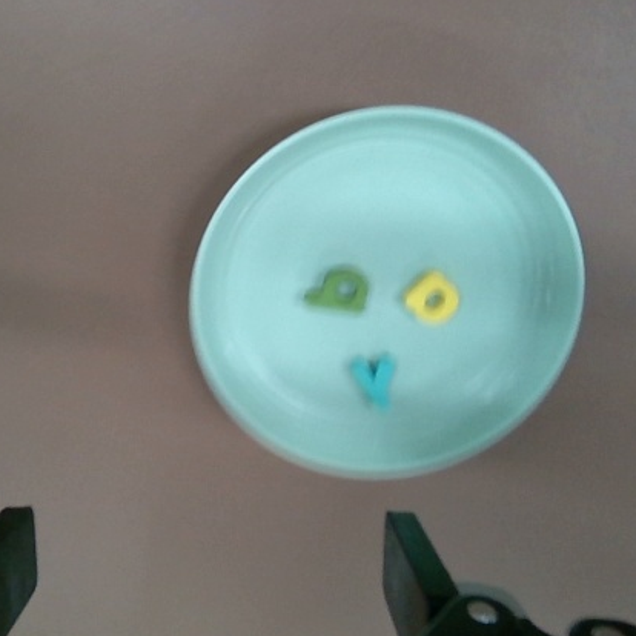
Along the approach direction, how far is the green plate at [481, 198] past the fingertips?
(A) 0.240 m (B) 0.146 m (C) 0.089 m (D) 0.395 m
B
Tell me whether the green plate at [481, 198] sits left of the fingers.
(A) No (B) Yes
A
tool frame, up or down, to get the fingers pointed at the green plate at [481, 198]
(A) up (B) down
A
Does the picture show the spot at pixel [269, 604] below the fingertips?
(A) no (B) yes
B
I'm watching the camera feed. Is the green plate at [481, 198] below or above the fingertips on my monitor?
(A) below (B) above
B
